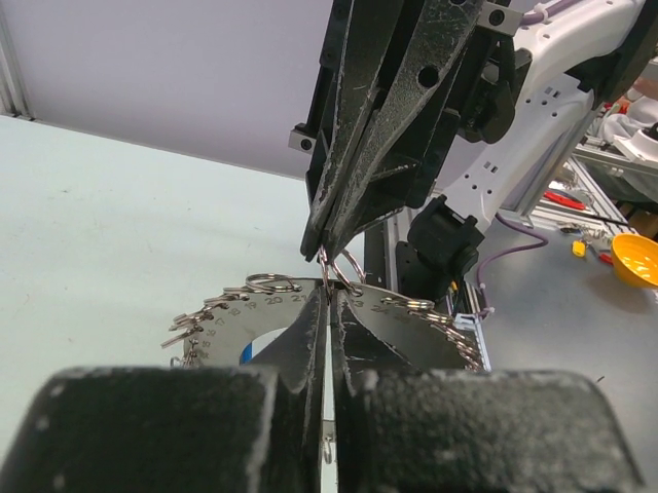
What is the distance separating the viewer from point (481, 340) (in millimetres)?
550

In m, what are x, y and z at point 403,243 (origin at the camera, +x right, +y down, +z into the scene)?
(0.114, -0.009, 0.649)

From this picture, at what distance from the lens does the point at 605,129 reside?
1.413m

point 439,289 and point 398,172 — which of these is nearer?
point 398,172

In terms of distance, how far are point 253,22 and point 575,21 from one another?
1.620 ft

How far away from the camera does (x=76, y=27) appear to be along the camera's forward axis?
674 mm

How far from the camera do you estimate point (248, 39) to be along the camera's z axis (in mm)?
671

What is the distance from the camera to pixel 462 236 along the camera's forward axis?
19.03 inches

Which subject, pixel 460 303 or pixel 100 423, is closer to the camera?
pixel 100 423

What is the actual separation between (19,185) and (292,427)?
28.30 inches

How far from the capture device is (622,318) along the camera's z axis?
658mm

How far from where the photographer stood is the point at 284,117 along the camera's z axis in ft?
2.477

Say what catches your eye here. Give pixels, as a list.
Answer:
- small split ring (348, 269)
- keyring (243, 297)

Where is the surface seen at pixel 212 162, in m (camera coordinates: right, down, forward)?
(-0.224, -0.161, 0.744)

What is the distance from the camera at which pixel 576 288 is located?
2.276 feet

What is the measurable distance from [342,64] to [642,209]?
1730 mm

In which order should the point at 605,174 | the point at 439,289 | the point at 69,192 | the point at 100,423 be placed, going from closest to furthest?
the point at 100,423
the point at 439,289
the point at 69,192
the point at 605,174

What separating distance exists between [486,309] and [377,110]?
0.502 metres
